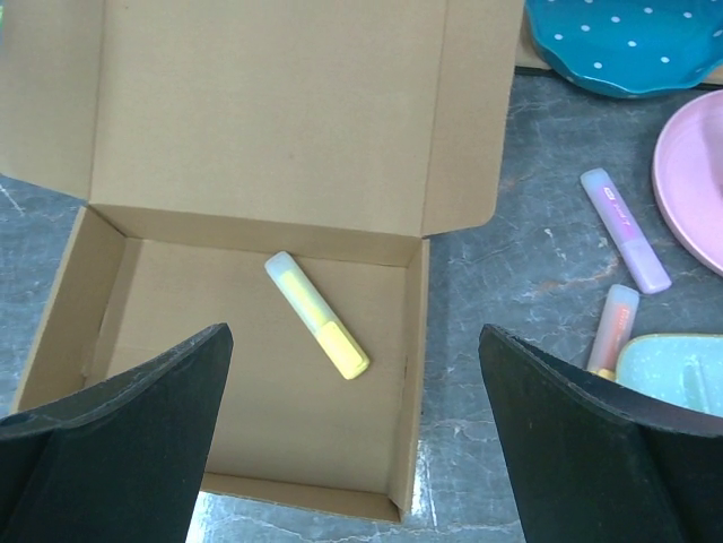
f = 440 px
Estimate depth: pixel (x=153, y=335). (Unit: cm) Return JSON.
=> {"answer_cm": 35.5}
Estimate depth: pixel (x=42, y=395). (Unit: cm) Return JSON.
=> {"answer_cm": 30.0}
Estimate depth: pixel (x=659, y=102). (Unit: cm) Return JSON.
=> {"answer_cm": 42.5}
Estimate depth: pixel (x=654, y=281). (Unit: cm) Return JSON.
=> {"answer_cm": 35.2}
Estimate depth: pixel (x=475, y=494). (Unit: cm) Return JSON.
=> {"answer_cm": 32.0}
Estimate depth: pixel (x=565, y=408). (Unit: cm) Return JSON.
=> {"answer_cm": 8.8}
